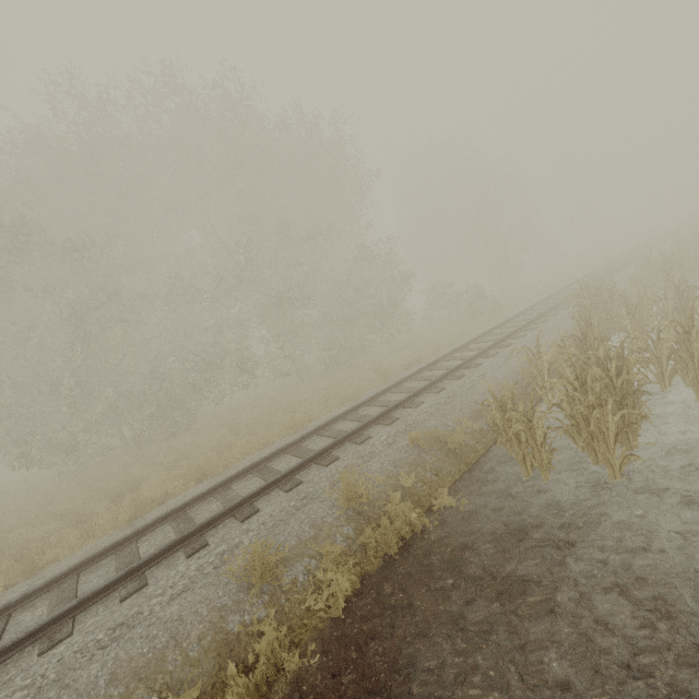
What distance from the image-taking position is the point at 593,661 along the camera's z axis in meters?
3.33

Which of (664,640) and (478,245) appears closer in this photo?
(664,640)

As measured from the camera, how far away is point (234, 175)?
62.8ft

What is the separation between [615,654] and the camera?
3.33m

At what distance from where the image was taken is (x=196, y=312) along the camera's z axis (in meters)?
18.7

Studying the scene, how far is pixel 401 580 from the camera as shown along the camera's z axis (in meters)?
4.93

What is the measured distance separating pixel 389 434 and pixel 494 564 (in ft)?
12.6

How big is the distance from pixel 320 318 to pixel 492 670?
20593 mm

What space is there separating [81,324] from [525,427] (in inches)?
682

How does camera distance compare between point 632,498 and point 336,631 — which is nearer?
point 336,631

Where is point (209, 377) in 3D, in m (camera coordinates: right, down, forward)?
(-7.22, 1.43, 17.98)

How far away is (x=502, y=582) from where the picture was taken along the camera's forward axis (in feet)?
14.5

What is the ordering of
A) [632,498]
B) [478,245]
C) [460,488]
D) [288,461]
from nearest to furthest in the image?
[632,498] < [460,488] < [288,461] < [478,245]

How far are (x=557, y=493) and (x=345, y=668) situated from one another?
4014mm

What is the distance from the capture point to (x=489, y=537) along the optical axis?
5180mm

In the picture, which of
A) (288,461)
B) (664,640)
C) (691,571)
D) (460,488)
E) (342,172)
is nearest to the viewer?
(664,640)

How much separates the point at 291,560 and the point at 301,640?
1.04 m

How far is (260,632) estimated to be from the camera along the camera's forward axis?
4621 mm

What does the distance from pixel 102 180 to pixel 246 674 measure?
20291 millimetres

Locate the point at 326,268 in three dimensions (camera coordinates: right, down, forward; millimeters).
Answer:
(-1386, -4802, 20625)

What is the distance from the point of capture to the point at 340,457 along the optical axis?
788cm
